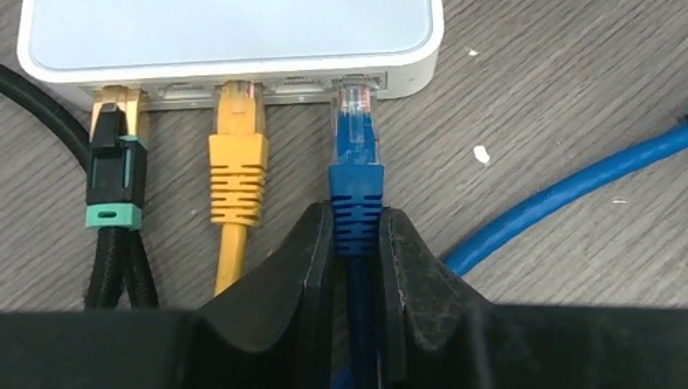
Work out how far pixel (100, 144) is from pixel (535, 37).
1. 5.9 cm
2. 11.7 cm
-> 2
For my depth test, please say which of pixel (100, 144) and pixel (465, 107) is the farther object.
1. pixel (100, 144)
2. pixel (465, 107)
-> 2
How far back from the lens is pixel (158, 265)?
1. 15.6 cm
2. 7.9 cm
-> 1
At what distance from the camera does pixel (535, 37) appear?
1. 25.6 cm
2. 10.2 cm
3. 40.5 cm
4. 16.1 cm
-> 4
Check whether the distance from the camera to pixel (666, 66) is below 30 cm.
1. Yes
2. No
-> 1
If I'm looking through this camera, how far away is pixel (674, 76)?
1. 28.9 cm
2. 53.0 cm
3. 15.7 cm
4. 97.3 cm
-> 3
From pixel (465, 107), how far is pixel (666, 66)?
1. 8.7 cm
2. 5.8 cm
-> 2
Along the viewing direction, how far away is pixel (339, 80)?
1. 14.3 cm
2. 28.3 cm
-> 1
